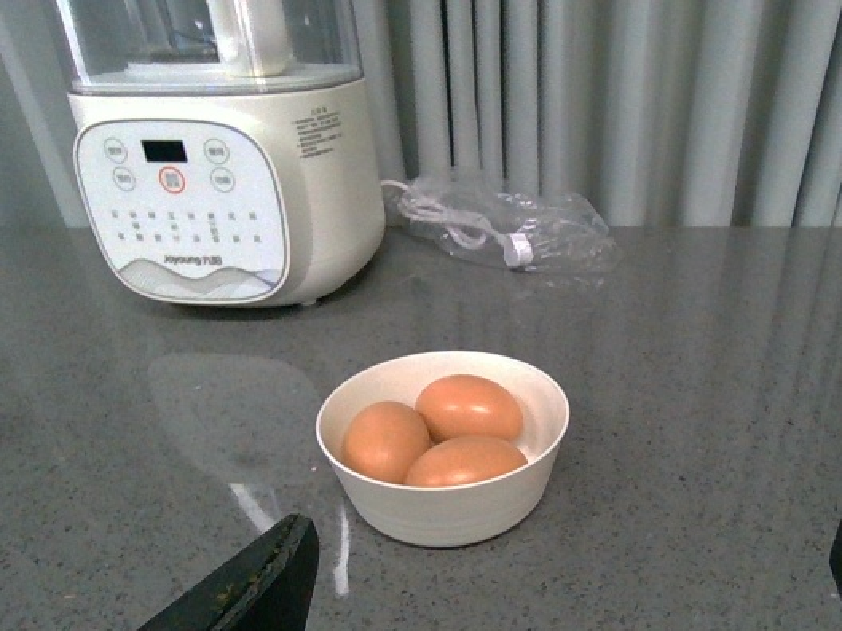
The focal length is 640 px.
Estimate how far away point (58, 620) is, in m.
0.253
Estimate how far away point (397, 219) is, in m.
0.701
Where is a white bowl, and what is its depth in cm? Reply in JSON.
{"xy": [452, 517], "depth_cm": 26.3}
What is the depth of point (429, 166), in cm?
68.9
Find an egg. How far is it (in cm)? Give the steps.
Position in the image: (463, 461)
Edge pixels: (412, 466), (521, 454)
Span in the image = sqrt((521 - 412)**2 + (466 - 454)**2) = 110 px
Physical span ~ 4.8 cm
Depth = focal length * physical span / span in the image = 640 * 4.8 / 110 = 27.9 cm
